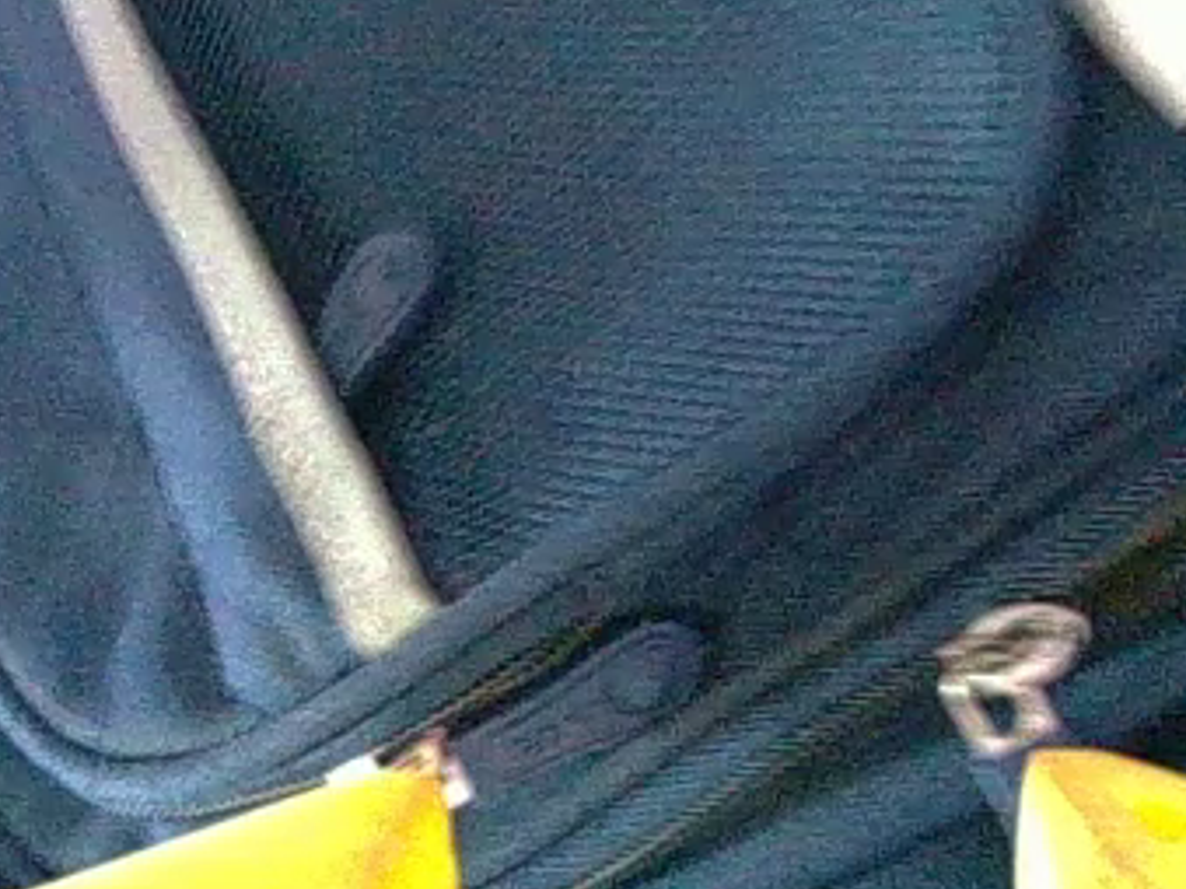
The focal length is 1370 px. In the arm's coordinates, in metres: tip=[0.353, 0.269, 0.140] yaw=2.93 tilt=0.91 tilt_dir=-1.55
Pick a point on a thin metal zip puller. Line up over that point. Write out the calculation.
Thin metal zip puller: pixel (1016, 656)
Spot straight below the gripper: (905, 864)
Gap right in the picture ≈ 0.015 m
Gap up in the picture ≈ 0.019 m
Picture right, in the arm's axes = (cos(yaw), sin(yaw)) = (cos(2.93), sin(2.93)) = (-0.978, 0.210)
Picture up, in the arm's axes = (-sin(yaw), cos(yaw)) = (-0.210, -0.978)
Move = gap right * picture right + gap up * picture up = 0.015 * (-0.978, 0.210) + 0.019 * (-0.210, -0.978) = (-0.019, -0.015) m
New position = tip + move = (0.353, 0.269) + (-0.019, -0.015) = (0.334, 0.254) m
Distance to move = sqrt((-0.019)^2 + (-0.015)^2) = 0.024 m
Already lined up (within 0.02 m)? 0.024 >= 0.02, so no
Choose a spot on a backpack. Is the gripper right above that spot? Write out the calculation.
Backpack: pixel (425, 194)
Spot straight below the gripper: (905, 864)
Gap right in the picture ≈ -0.050 m
Gap up in the picture ≈ 0.078 m
Picture right, in the arm's axes = (cos(yaw), sin(yaw)) = (cos(2.93), sin(2.93)) = (-0.978, 0.210)
Picture up, in the arm's axes = (-sin(yaw), cos(yaw)) = (-0.210, -0.978)
Move = gap right * picture right + gap up * picture up = -0.050 * (-0.978, 0.210) + 0.078 * (-0.210, -0.978) = (0.033, -0.087) m
New position = tip + move = (0.353, 0.269) + (0.033, -0.087) = (0.386, 0.182) m
Distance to move = sqrt(0.033^2 + (-0.087)^2) = 0.093 m
Lined up (within 0.02 m)? 0.093 >= 0.02, so no
